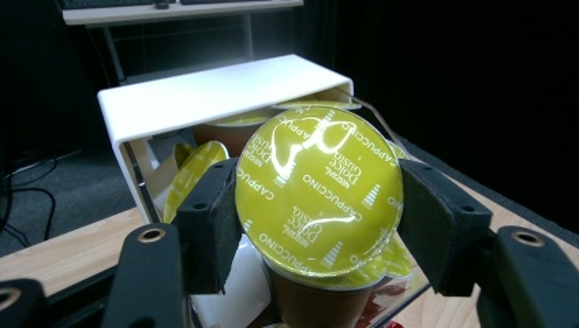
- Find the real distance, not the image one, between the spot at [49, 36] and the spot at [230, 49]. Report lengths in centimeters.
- 87.1 centimetres
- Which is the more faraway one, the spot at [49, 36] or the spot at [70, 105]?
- the spot at [70, 105]
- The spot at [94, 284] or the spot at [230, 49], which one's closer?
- the spot at [94, 284]
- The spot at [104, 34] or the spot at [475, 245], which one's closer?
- the spot at [475, 245]
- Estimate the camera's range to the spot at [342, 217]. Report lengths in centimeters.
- 8.6 centimetres
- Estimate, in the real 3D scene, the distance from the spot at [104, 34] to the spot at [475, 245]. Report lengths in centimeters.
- 164.0 centimetres
